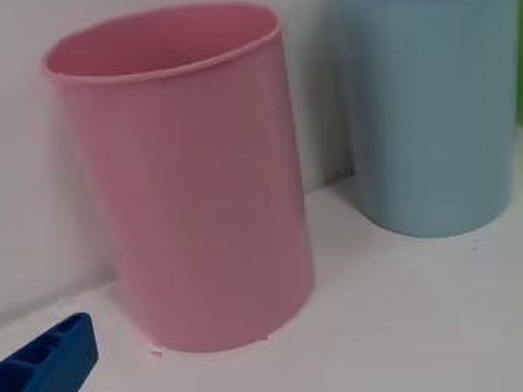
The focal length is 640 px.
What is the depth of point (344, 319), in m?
0.490
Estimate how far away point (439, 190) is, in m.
0.545
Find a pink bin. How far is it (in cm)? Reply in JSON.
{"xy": [190, 153], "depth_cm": 39.7}
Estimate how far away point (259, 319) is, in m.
0.472
